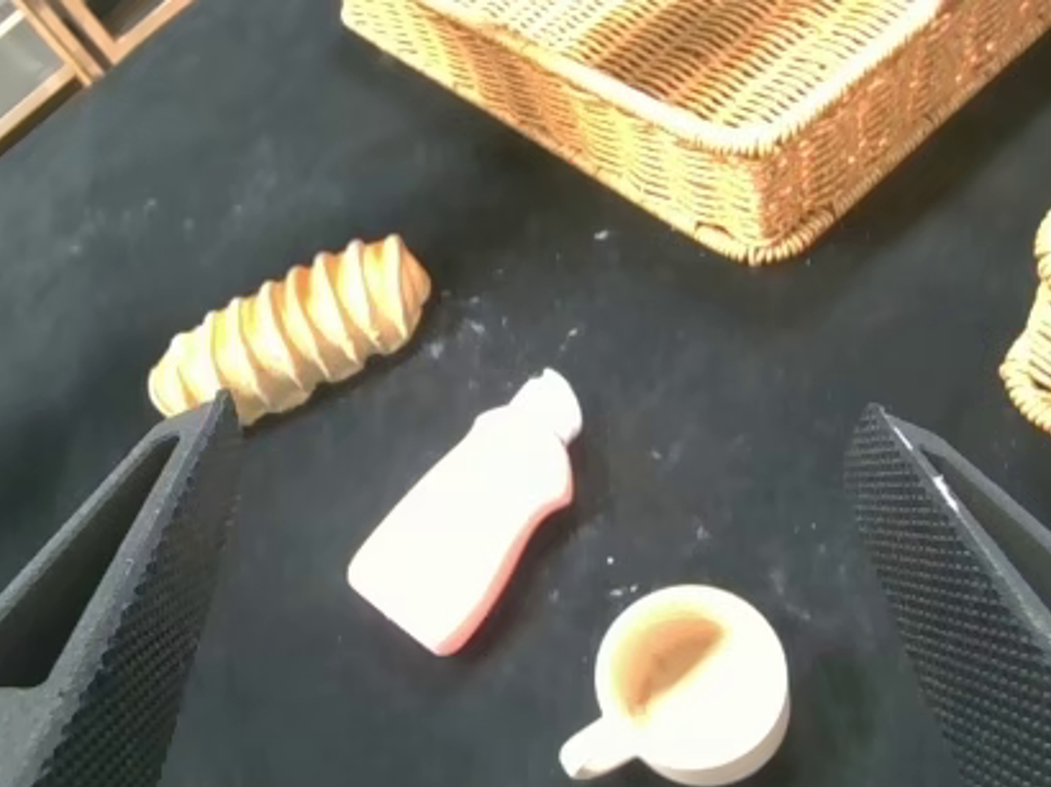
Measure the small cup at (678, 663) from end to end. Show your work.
True size ≈ 5.8 cm
Opposite edges: (671, 779), (683, 584)
Size in pixels = √((683 - 671)² + (779 - 584)²) = 195 px
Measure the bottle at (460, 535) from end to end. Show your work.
True size ≈ 11.2 cm
Opposite edges: (393, 619), (573, 394)
Size in pixels = √((573 - 393)² + (619 - 394)²) = 288 px
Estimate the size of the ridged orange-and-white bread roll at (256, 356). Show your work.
True size ≈ 14.7 cm
Opposite edges: (156, 409), (425, 269)
Size in pixels = √((425 - 156)² + (409 - 269)²) = 303 px
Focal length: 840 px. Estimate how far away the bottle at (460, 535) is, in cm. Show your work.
Distance = focal length · true size / size in pixels = 840 · 11.2 / 288 = 32.7 cm
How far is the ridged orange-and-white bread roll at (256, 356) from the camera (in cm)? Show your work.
Distance = focal length · true size / size in pixels = 840 · 14.7 / 303 = 40.8 cm
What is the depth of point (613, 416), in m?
0.344
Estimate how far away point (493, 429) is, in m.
0.330
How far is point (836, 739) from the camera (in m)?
0.257
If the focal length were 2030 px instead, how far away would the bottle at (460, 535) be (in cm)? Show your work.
Distance = focal length · true size / size in pixels = 2030 · 11.2 / 288 = 78.9 cm
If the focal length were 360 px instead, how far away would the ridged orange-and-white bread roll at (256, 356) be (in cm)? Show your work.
Distance = focal length · true size / size in pixels = 360 · 14.7 / 303 = 17.5 cm
